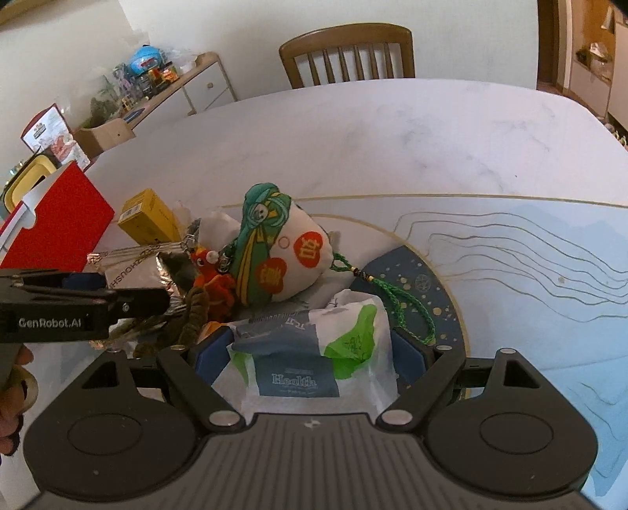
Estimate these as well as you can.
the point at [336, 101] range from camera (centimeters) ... 37.8
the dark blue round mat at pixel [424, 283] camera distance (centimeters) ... 18.3
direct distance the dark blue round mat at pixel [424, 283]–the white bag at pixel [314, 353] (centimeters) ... 10.2
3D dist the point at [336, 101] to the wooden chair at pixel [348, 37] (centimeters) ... 62.3
